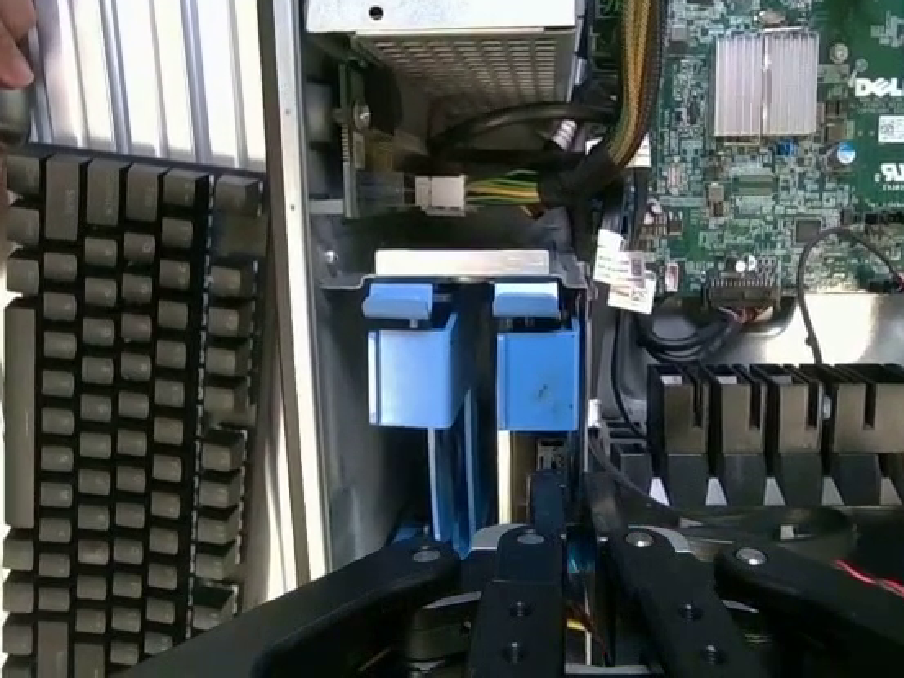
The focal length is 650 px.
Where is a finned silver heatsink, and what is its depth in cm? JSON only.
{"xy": [764, 69], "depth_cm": 27.9}
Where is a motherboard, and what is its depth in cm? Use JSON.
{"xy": [808, 118], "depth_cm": 27.8}
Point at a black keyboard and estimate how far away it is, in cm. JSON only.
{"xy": [133, 342], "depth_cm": 30.8}
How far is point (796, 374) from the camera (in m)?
0.243
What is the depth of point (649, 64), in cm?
21.2
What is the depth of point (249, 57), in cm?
31.8
